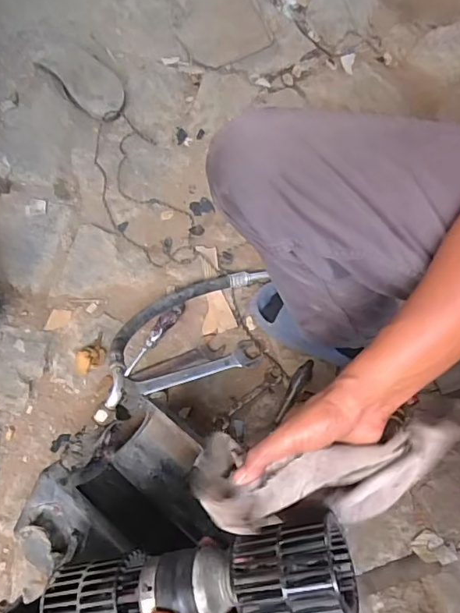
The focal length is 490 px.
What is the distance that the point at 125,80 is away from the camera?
1.05 meters

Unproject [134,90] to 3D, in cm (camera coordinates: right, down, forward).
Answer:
(-20.2, -45.0, 104.8)

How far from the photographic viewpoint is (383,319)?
0.66 metres

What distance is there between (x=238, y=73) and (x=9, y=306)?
2.228 ft

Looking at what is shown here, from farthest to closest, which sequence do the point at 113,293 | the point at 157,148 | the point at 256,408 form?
the point at 157,148 → the point at 113,293 → the point at 256,408

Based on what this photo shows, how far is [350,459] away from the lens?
0.43m

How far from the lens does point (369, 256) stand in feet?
1.52

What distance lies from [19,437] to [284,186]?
646mm

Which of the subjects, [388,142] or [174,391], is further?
[174,391]

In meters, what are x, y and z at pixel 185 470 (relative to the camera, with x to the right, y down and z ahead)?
(-0.067, 0.247, 0.711)

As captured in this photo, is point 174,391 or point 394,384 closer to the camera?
point 394,384

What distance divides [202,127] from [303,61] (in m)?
0.27

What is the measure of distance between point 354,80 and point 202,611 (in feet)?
3.35

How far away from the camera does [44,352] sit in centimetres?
86.6

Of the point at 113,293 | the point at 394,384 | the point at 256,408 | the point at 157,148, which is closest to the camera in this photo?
the point at 394,384

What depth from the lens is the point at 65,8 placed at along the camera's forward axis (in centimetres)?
113.0

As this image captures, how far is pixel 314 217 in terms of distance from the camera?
1.458 ft

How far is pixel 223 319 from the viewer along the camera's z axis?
2.910 ft

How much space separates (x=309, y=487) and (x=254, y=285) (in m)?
0.50

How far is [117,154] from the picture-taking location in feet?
3.26

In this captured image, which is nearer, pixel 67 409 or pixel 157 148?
pixel 67 409

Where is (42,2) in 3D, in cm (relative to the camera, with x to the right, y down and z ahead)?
(-41.6, -66.6, 111.0)

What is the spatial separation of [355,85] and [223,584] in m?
0.98
